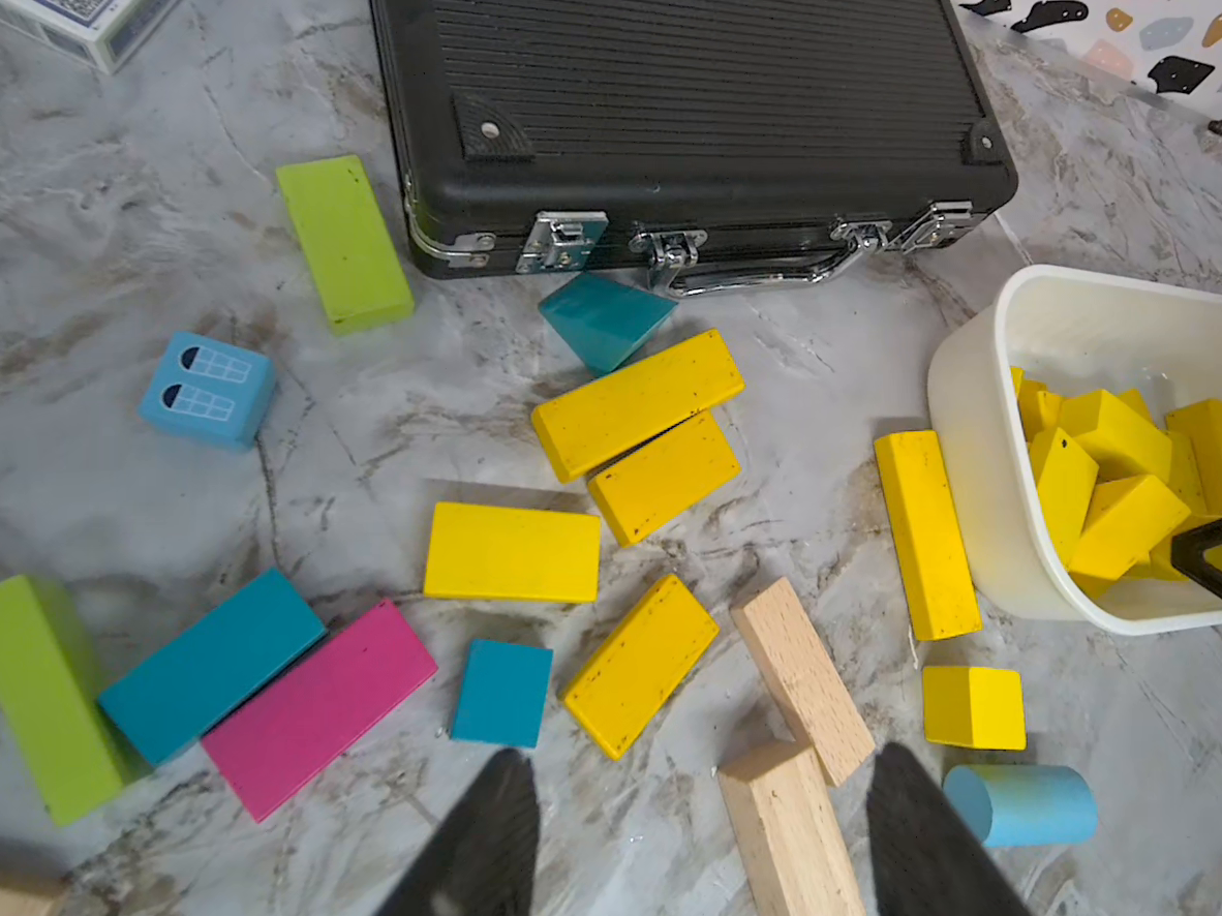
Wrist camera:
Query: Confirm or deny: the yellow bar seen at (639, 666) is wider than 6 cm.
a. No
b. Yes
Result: a
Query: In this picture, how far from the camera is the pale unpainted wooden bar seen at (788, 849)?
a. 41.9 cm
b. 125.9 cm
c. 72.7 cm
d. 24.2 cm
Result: d
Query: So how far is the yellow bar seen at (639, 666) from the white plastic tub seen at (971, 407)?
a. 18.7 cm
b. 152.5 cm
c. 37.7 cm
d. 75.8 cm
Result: a
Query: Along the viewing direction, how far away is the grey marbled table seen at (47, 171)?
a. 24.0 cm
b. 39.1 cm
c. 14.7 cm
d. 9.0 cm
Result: a
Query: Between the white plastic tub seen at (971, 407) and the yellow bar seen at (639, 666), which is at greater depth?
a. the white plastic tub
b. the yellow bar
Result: a
